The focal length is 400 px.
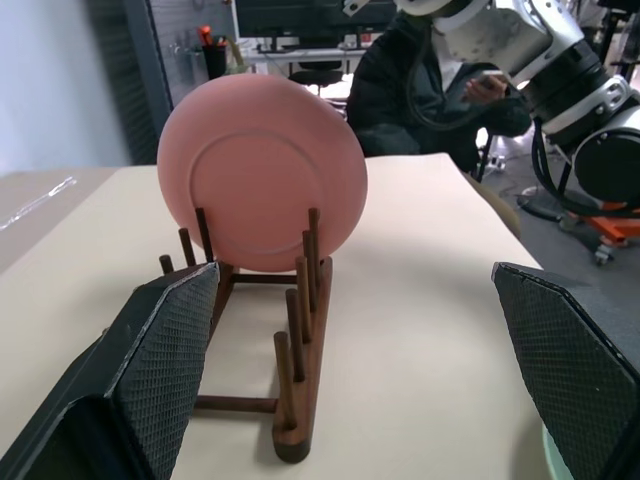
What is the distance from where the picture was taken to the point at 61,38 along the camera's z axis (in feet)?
2.91

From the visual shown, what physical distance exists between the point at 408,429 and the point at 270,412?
0.303 feet

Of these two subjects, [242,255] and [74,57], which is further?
[74,57]

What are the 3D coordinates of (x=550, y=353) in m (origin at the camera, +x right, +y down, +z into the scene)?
(0.045, 0.022, 0.077)

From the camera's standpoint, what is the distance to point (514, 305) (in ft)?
0.30

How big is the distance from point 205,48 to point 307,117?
110.6cm

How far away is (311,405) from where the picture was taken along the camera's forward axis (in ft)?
0.86

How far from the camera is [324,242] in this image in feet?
1.18

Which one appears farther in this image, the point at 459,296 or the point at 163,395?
the point at 459,296

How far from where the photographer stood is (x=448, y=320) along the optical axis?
1.139 ft

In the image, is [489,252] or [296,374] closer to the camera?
[296,374]

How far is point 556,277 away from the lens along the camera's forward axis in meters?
0.08

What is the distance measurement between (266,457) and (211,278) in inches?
7.64

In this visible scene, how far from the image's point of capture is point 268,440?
10.04 inches

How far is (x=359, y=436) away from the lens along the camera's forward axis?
0.835 ft

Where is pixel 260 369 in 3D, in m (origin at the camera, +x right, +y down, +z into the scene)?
(-0.047, 0.098, 0.304)

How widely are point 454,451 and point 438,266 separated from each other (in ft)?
0.69
